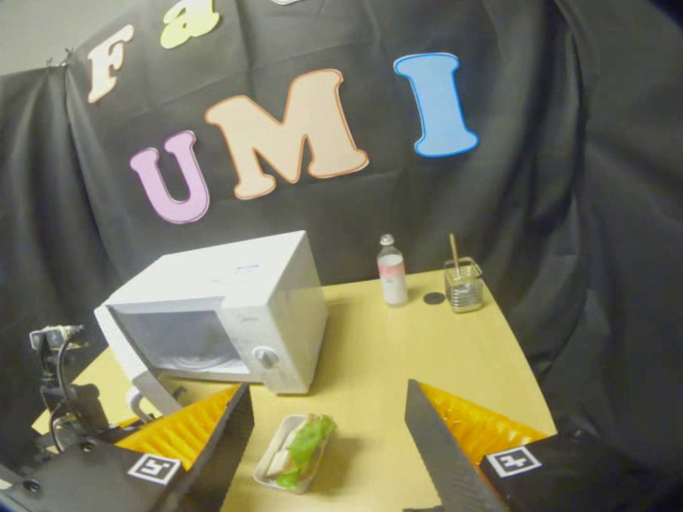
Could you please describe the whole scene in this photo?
A pale wooden table stands in front of a black curtain decorated with large colorful letters. On the table are a white microwave, a clear bottle with a pinkish label, a small container holding a stick, and a small dish of food with green leaves. Two black gripper fingers with orange inner surfaces reach in from the bottom.
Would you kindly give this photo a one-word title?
Lunchtime
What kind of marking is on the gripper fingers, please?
Each finger has a square black-and-white marker on it.
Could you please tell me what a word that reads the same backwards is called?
A palindrome
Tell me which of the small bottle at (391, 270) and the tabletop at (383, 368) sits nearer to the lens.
the tabletop
